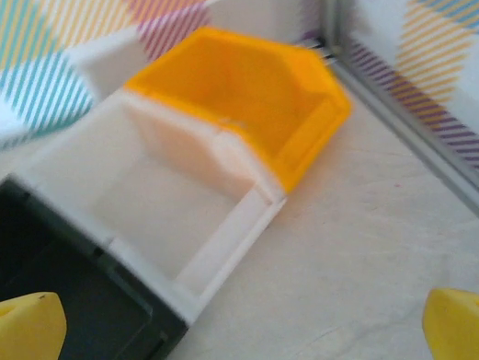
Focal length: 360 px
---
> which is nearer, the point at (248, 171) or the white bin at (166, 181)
The point at (248, 171)
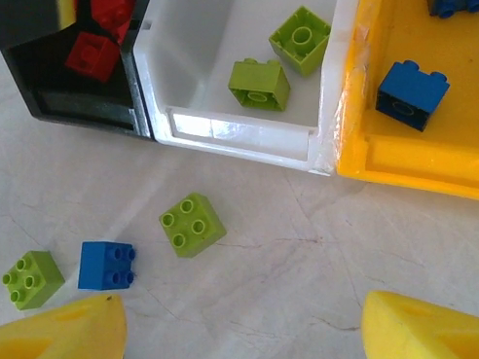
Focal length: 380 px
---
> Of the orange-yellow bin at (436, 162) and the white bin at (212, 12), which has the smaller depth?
The orange-yellow bin
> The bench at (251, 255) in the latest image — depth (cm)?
Roughly 25.2 cm
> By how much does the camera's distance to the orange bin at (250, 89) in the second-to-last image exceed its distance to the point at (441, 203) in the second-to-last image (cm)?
Roughly 10.7 cm
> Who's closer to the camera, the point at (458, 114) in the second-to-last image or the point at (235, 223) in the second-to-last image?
The point at (235, 223) in the second-to-last image
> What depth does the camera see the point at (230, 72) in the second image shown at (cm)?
Roughly 28.4 cm
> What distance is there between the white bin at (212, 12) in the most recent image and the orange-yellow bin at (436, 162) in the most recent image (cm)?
Roughly 18.1 cm
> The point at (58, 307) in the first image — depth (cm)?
Roughly 9.3 cm
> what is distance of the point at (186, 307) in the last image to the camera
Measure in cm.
Roughly 25.9 cm
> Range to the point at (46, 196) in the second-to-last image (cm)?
Roughly 26.2 cm
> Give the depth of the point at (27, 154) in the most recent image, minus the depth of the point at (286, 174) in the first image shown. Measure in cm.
4.7 cm
